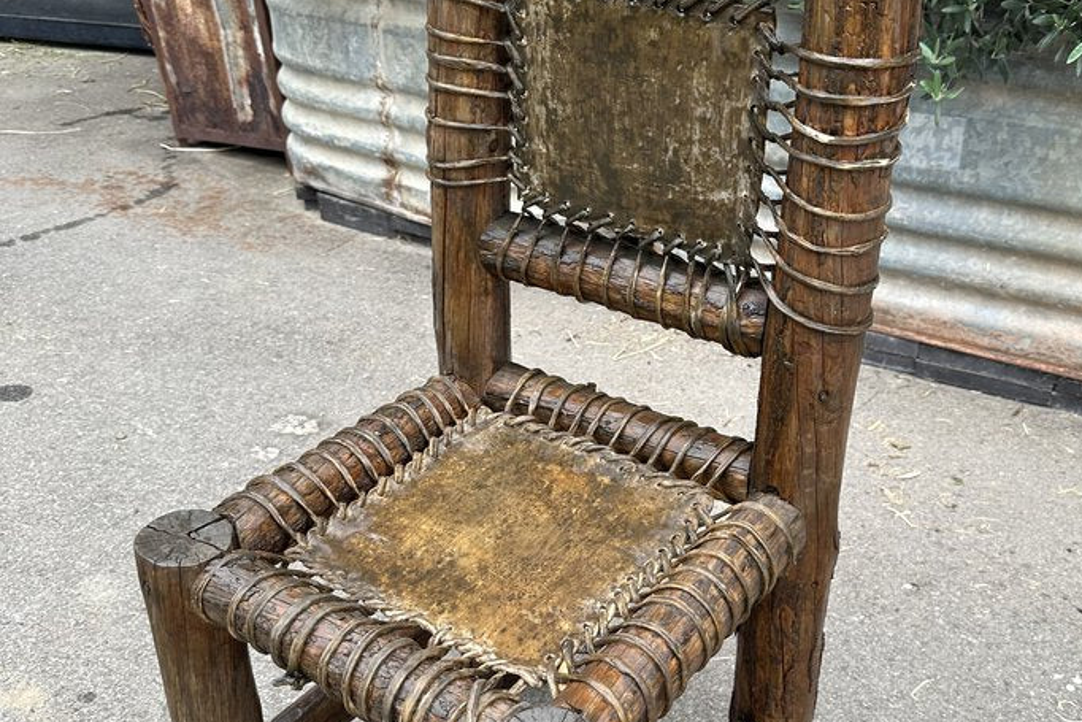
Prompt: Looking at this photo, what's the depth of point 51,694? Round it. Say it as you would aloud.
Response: Two hundred three centimetres.

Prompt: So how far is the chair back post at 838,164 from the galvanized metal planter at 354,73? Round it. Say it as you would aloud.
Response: One hundred ninety-one centimetres.

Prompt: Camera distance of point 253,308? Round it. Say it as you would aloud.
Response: Three hundred five centimetres.

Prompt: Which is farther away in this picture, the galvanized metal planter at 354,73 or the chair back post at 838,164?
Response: The galvanized metal planter.

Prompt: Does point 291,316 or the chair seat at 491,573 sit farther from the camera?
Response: Point 291,316.

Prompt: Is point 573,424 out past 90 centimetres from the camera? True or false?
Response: True.

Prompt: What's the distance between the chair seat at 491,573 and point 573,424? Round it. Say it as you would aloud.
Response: Twenty-five centimetres.

